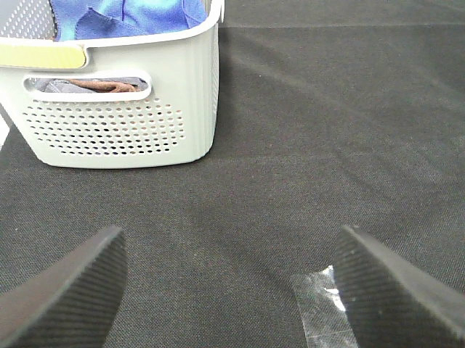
left or right from the fingertips to the grey cloth at (341, 126) - Right.
end effector advance needed to reach the grey cloth at (341, 126) - 39.5 cm.
